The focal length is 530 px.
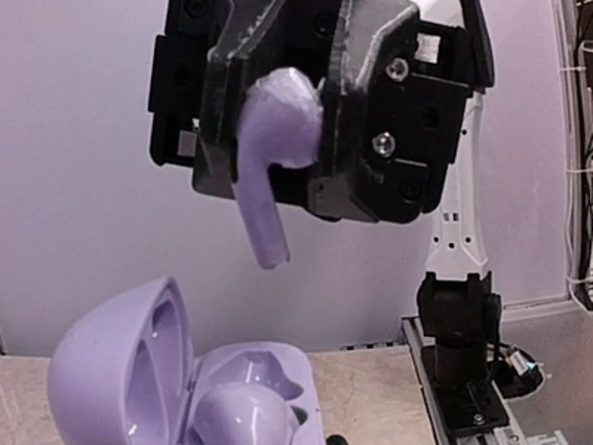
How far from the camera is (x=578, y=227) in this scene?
741 mm

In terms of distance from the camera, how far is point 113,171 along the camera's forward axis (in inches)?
30.64

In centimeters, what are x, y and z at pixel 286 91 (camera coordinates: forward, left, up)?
(8.2, 0.1, 2.1)

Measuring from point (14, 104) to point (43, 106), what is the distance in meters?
0.06

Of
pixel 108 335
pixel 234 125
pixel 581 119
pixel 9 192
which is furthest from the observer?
pixel 9 192

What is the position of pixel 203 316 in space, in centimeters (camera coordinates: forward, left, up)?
(82.4, 14.7, -15.2)

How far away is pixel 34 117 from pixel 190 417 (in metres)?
0.83

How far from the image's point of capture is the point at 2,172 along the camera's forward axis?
2.581ft

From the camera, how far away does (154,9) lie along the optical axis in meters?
0.72

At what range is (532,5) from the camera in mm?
691

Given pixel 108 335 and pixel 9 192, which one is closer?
pixel 108 335

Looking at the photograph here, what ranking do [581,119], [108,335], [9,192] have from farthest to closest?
[9,192], [581,119], [108,335]

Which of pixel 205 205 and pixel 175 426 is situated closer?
pixel 175 426

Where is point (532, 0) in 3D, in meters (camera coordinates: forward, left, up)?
(0.689, -0.364, 0.327)

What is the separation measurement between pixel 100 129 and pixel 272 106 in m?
0.76

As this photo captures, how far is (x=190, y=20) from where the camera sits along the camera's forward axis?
0.476 feet

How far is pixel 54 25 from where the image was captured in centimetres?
72.8

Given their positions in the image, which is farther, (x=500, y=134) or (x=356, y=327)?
(x=356, y=327)

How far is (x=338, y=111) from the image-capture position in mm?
93

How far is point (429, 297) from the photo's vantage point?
0.54m

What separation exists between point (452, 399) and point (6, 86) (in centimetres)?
80.5

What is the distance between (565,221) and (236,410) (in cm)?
82.4

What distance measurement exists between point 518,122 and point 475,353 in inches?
14.52
